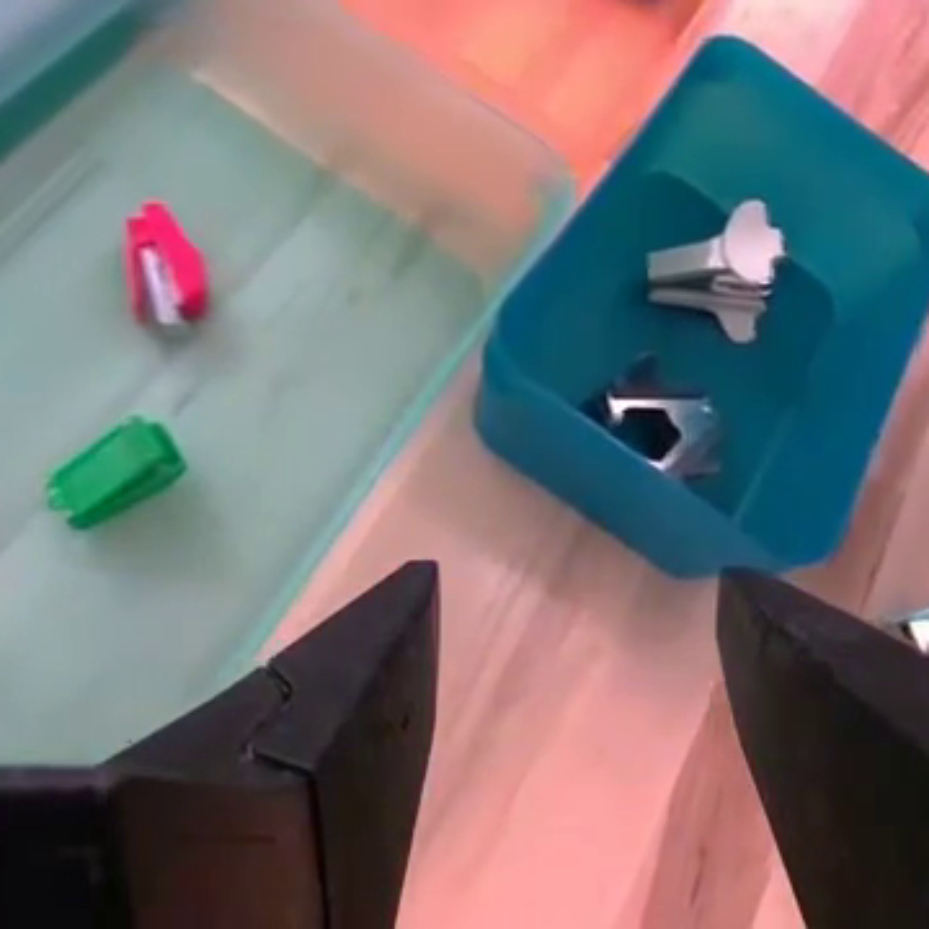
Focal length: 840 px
sideways move needed to align with the small green block? (Unit: centimetres)
Left 12.5 cm.
How far must I push the gripper forward so the fingertips line up with the small green block? (Unit: centimetres)
13.8 cm.
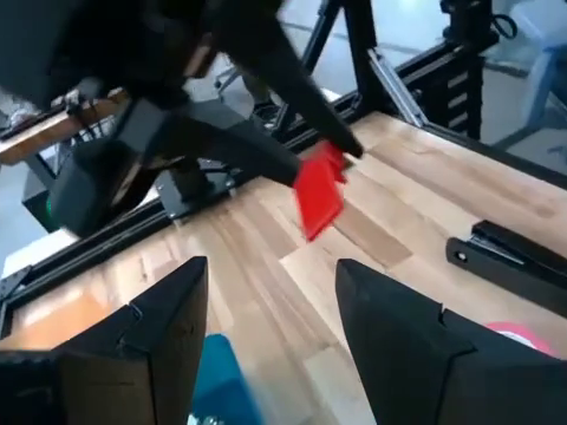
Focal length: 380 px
sideways move needed to align with the stapler at 503,257? (Unit: centimetres)
Right 24.4 cm.
How far must I push the gripper forward so the fingertips line up with the stapler at 503,257? (Unit: centimetres)
23.8 cm.
